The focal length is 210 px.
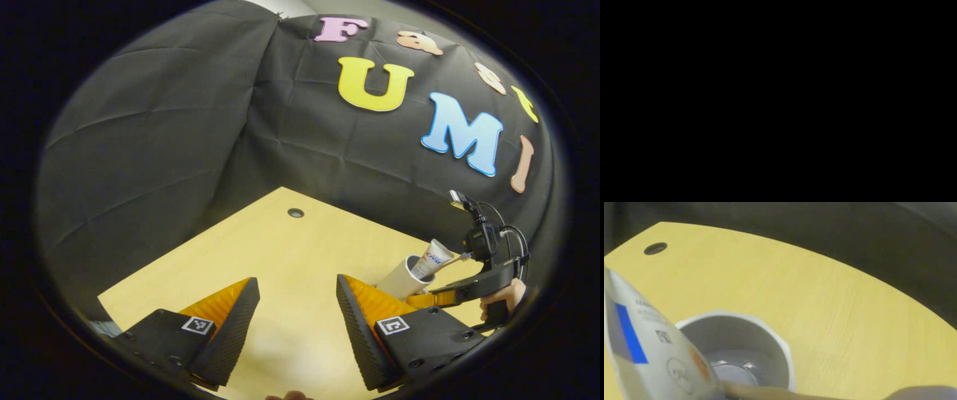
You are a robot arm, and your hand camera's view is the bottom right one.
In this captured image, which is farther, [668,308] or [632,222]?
[632,222]

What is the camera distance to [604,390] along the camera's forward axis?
6.33 inches

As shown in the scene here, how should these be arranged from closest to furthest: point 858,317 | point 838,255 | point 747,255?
point 858,317 < point 747,255 < point 838,255

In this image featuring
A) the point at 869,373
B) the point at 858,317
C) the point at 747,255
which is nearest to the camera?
the point at 869,373

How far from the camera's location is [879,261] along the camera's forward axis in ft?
1.634

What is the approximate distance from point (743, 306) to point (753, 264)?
0.387 feet

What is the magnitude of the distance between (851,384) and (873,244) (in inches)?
16.06

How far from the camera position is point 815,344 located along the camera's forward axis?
0.261 metres

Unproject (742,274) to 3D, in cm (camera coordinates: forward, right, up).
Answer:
(34.9, -6.0, 5.1)

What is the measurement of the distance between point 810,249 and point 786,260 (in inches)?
8.25

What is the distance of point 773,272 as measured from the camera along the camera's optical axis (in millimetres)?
364

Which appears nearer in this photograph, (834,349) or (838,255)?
(834,349)

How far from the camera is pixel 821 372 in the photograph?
234 millimetres

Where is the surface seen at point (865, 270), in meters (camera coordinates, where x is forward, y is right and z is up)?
(0.532, 0.229, 0.107)

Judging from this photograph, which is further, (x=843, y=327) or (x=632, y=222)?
(x=632, y=222)

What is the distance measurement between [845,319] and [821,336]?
0.194 feet

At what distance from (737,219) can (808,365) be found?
1.835ft

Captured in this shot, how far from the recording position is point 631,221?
0.793 meters

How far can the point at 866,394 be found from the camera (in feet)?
0.725

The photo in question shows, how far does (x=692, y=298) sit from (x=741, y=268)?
0.358 feet

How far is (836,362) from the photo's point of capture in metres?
0.247

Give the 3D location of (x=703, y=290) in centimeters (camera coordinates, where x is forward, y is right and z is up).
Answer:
(31.1, -11.6, 2.3)

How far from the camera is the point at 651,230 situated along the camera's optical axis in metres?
0.493
